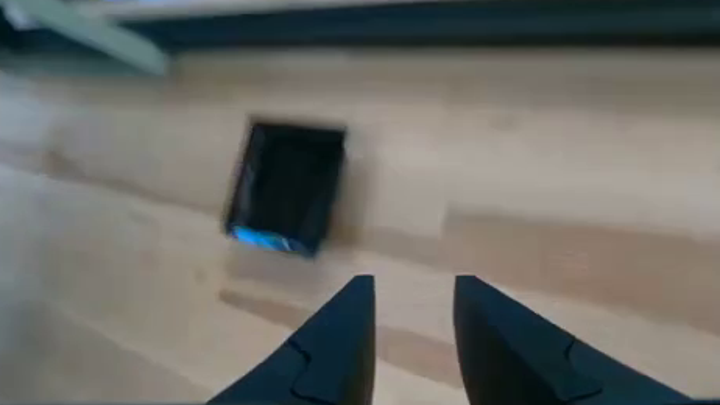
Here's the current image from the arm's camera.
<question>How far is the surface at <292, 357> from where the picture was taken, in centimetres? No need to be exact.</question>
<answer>7 cm.</answer>
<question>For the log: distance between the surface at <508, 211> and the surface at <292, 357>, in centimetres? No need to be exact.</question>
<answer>Just about 15 cm.</answer>
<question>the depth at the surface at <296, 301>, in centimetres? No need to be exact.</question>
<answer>Estimated at 24 cm.</answer>
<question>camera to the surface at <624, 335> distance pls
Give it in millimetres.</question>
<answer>That's 171 mm.</answer>
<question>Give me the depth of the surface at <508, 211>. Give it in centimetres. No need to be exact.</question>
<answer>It's about 20 cm away.</answer>
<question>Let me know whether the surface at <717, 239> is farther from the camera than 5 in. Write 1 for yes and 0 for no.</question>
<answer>1</answer>
